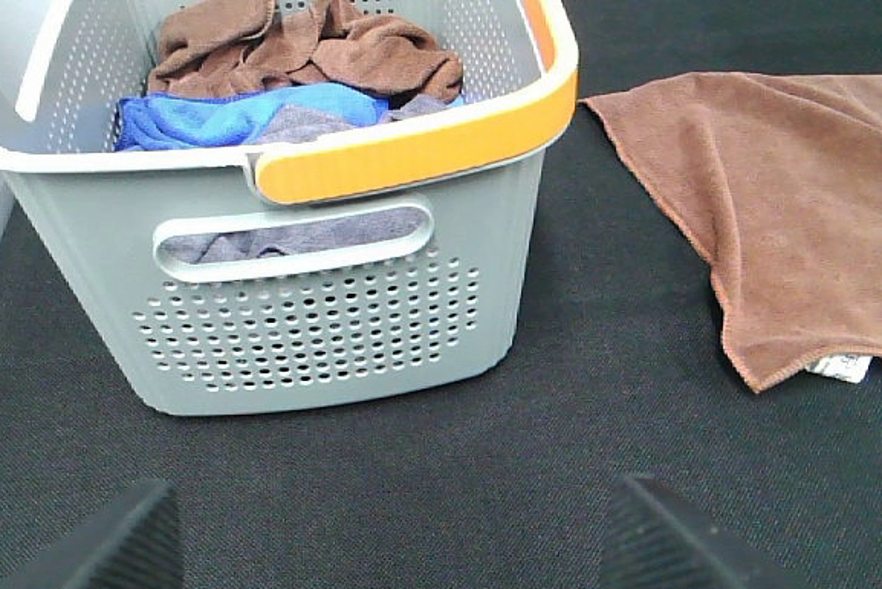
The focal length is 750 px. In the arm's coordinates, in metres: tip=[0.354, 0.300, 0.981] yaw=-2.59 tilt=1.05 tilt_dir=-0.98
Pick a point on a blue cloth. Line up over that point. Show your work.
Blue cloth: at (233, 115)
Spot straight below the gripper: below the image
Gap right in the image ~ -0.109 m
Gap up in the image ~ 0.372 m
Image right, in the arm's axes = (cos(yaw), sin(yaw)) = (cos(-2.59), sin(-2.59)) = (-0.852, -0.524)
Image up, in the arm's axes = (-sin(yaw), cos(yaw)) = (0.524, -0.852)
Move = gap right * image right + gap up * image up = -0.109 * (-0.852, -0.524) + 0.372 * (0.524, -0.852) = (0.288, -0.260) m
Goal = tip + move = (0.354, 0.300) + (0.288, -0.260) = (0.642, 0.040) m
Length of the move = sqrt(0.288**2 + (-0.260)**2) = 0.388 m
Lined up before moving (within 0.02 m)? 0.388 >= 0.02, so no
